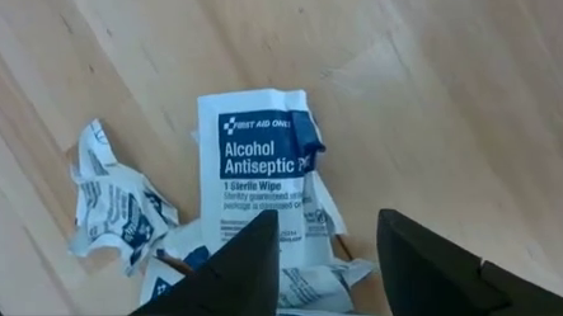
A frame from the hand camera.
Operator: What's the remaining forward stroke to the alcohol pad packet at x=126, y=215 in centimetres?
Robot: 4.0
Operator: Is the alcohol pad packet at x=126, y=215 on the left or right of the gripper as seen in the photo?
Robot: left
